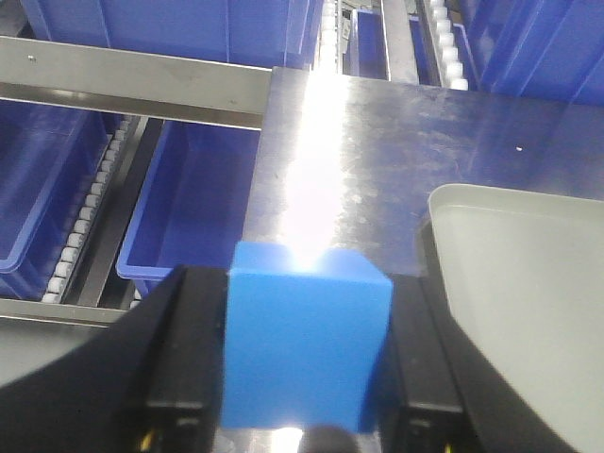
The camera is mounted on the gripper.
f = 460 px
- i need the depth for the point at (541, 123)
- 19.7 inches
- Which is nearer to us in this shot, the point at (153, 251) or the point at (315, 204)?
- the point at (315, 204)
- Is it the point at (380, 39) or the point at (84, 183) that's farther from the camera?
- the point at (84, 183)
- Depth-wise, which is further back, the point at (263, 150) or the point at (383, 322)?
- the point at (263, 150)
